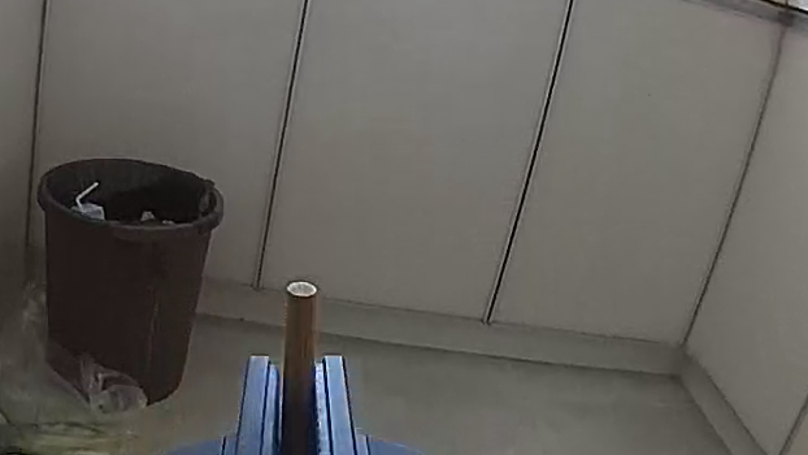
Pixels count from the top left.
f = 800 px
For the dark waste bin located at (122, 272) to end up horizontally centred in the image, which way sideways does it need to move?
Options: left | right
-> right
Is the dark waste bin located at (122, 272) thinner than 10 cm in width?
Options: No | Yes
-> No
